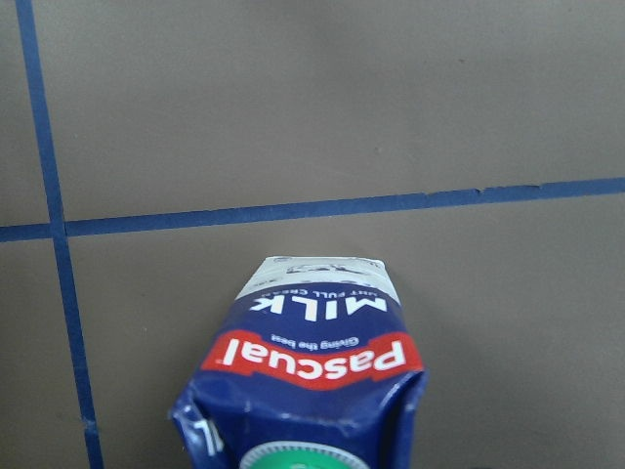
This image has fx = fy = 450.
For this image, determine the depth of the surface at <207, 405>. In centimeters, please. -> 13.7 cm.
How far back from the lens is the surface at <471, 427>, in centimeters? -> 29.9 cm.
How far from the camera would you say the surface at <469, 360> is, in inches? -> 11.5 in.
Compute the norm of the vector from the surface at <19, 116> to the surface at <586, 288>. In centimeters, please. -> 37.1 cm.
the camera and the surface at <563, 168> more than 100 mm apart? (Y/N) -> Y.
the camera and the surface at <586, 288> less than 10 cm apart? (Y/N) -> N.
